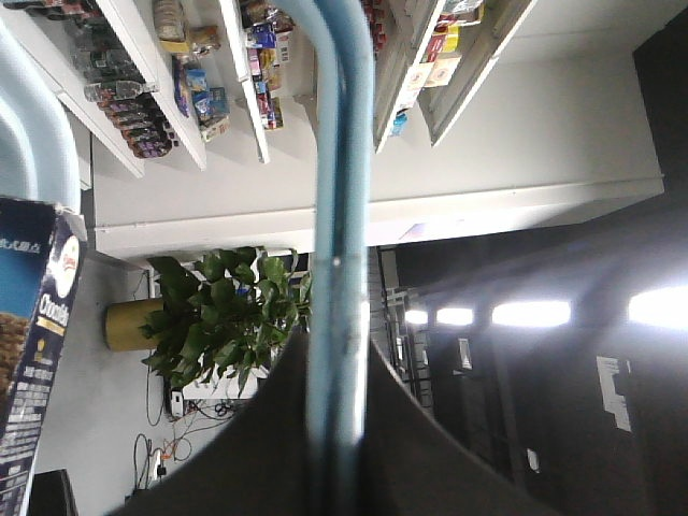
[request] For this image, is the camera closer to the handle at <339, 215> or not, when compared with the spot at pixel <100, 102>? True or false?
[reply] True
